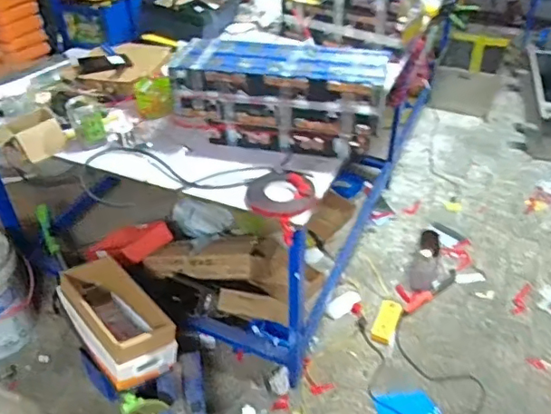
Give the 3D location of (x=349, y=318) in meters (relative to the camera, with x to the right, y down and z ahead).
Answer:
(0.257, 0.387, 1.881)

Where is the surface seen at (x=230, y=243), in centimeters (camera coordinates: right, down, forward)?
(-15.7, 12.8, 186.8)

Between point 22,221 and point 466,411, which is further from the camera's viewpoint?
point 22,221

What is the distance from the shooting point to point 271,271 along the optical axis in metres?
2.058

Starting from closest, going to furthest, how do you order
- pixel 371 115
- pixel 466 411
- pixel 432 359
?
pixel 371 115 < pixel 466 411 < pixel 432 359

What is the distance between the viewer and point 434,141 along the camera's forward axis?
2761 mm

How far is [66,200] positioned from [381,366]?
4.273ft

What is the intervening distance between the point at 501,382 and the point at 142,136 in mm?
1326

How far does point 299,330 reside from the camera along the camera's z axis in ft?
5.210

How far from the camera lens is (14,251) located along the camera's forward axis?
5.631ft

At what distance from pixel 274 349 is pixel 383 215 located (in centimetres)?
89.2

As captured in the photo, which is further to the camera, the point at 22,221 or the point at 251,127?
the point at 22,221

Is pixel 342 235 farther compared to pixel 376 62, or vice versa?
pixel 342 235

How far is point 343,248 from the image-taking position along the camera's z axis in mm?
2130

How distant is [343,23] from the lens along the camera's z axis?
1861 millimetres

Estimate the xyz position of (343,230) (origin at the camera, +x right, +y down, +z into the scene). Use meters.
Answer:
(0.285, 0.097, 2.256)

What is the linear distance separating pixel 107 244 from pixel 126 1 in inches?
34.69

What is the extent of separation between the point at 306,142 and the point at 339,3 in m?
0.693

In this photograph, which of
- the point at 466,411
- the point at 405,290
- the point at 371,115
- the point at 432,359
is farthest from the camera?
the point at 405,290

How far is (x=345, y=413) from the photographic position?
1.630 meters

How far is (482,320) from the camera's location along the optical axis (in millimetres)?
1883

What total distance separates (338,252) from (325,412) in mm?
656

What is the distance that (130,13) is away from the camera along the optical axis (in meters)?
1.927
